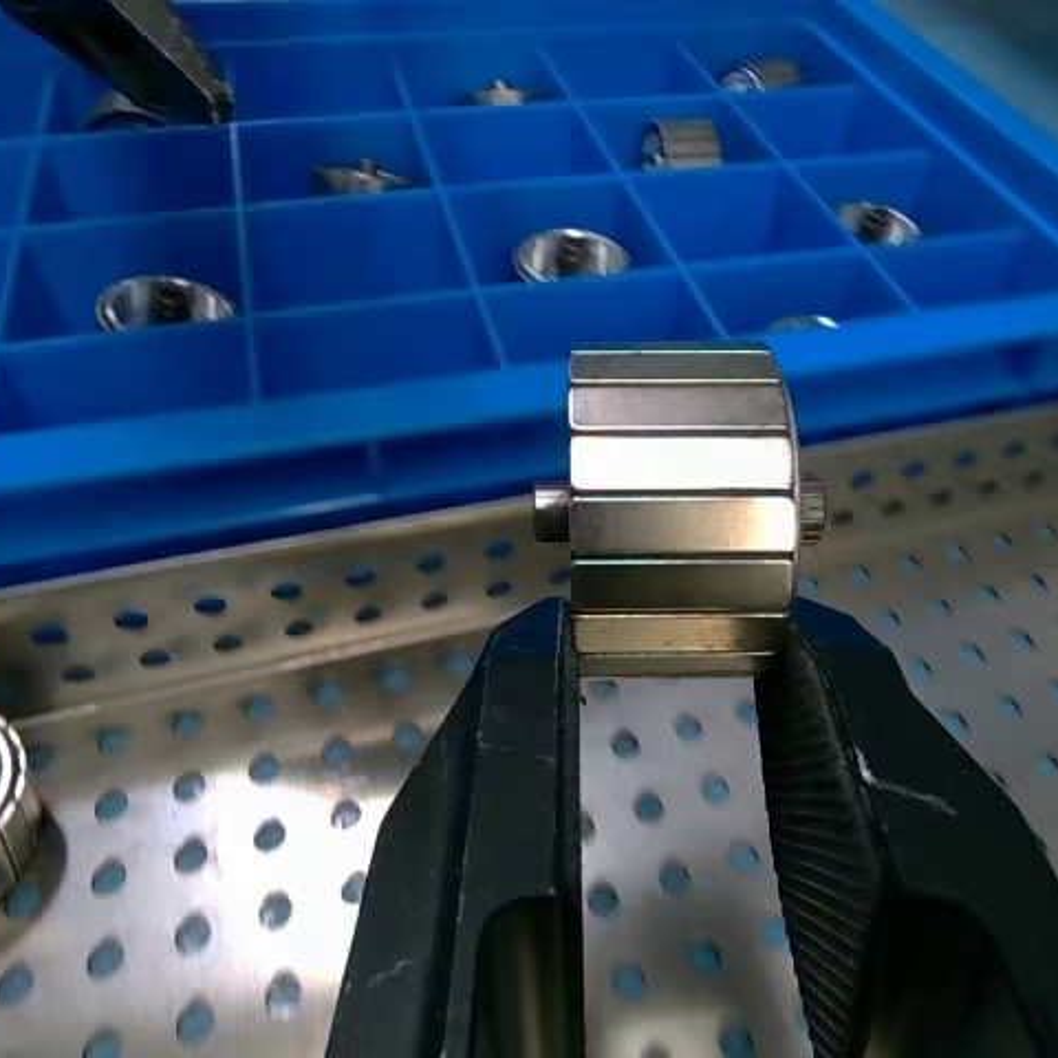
Is the roller at pixel (675, 508) more than 6 centimeters in width? nope
How much distance separates the camera from the roller at pixel (675, 508)? roughly 8.9 centimeters
